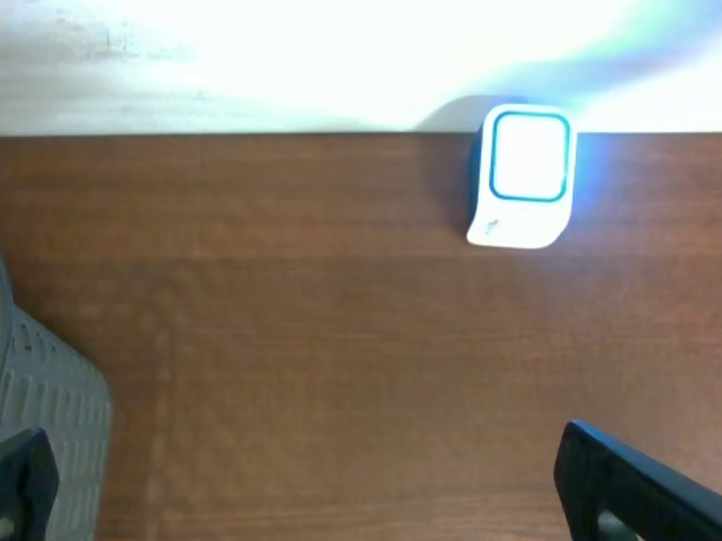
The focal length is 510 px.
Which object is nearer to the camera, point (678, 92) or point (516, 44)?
point (516, 44)

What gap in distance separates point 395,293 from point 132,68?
347mm

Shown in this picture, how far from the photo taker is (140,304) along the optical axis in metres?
0.51

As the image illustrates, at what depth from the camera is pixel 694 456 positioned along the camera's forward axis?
51.1cm

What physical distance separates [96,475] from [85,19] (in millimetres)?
401

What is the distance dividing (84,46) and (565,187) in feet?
1.56

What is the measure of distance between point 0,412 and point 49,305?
314mm

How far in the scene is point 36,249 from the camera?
1.704 feet

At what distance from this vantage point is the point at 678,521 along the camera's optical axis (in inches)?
2.78

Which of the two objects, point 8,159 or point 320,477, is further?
point 8,159

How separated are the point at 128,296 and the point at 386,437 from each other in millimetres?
298

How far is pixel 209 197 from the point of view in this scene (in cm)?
55.7

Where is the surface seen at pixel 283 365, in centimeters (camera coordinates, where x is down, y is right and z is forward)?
(9.5, -7.8, 50.4)

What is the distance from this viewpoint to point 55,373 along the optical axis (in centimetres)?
32.4

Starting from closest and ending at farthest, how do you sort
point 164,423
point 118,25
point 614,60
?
1. point 118,25
2. point 164,423
3. point 614,60

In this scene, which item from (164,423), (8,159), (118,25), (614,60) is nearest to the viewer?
(118,25)

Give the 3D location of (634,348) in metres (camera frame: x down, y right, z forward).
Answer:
(0.079, 0.274, 0.542)

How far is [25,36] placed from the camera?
434 mm

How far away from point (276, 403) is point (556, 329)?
0.961 feet

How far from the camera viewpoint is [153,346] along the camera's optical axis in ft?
1.63

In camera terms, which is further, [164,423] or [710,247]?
[710,247]

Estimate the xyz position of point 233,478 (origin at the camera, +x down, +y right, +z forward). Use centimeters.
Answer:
(19.4, -11.9, 46.4)

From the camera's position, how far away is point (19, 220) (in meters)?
0.53
